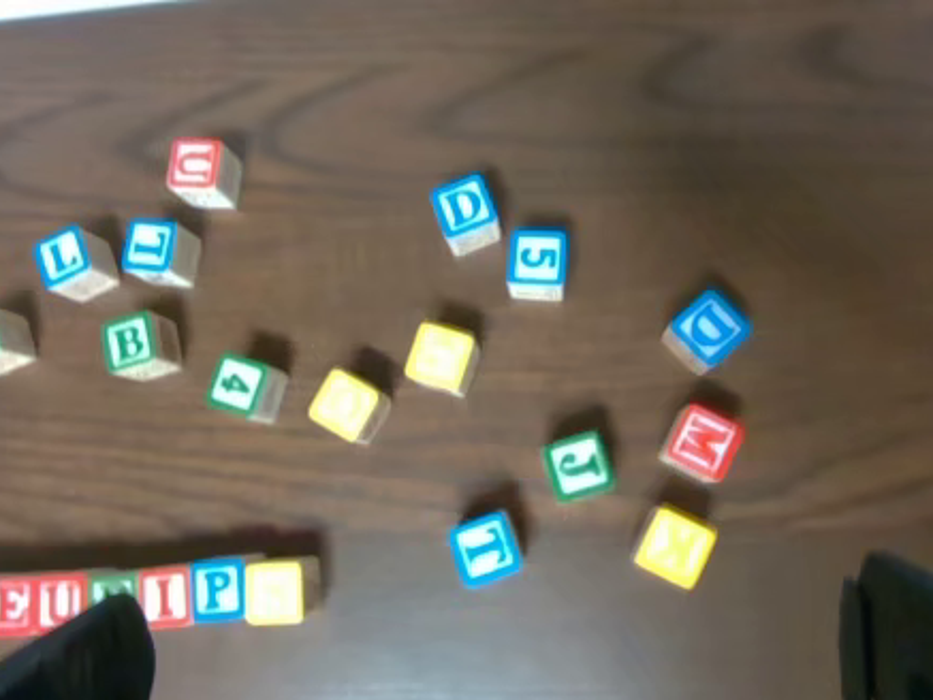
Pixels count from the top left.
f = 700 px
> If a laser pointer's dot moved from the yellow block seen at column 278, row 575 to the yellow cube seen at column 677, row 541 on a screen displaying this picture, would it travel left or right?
right
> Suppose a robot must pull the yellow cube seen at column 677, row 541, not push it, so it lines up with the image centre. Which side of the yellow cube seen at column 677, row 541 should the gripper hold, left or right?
left
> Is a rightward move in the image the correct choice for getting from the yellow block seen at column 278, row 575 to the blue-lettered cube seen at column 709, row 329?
yes
